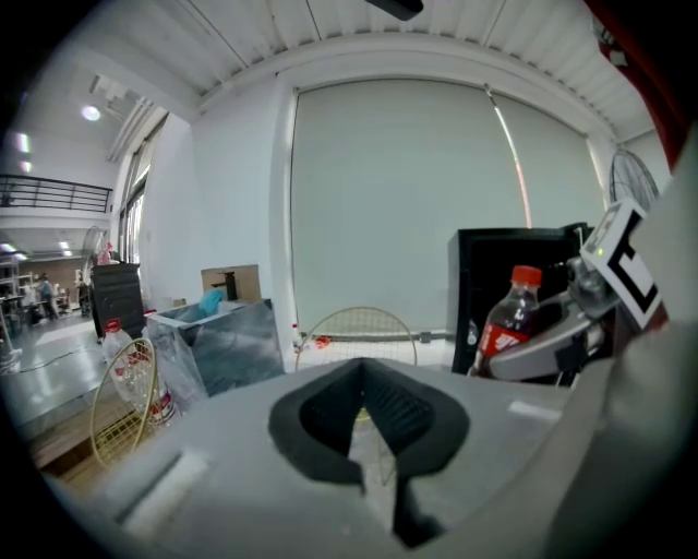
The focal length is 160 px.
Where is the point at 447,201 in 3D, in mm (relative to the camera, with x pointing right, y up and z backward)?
(609, 485, -947)

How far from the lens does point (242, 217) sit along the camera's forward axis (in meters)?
0.922

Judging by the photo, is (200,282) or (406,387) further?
(200,282)

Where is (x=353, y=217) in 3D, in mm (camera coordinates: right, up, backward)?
(-5, 376, -1041)

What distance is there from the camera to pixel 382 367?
9.3 cm

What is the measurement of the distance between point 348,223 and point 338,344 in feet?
2.794

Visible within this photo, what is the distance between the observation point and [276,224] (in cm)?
97.4

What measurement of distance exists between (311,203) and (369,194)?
1.314 feet

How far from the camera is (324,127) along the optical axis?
1011 millimetres

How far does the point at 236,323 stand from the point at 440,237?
3.979 ft

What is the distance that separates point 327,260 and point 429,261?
2.165 feet

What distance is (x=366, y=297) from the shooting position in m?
1.073

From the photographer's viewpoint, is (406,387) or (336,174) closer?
(406,387)

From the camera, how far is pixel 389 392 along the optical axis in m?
0.076

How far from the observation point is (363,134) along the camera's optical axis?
3.210ft

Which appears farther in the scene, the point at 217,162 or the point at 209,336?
the point at 217,162

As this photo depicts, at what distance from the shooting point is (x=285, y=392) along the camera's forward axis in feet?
0.201

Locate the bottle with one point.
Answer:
[507,329]
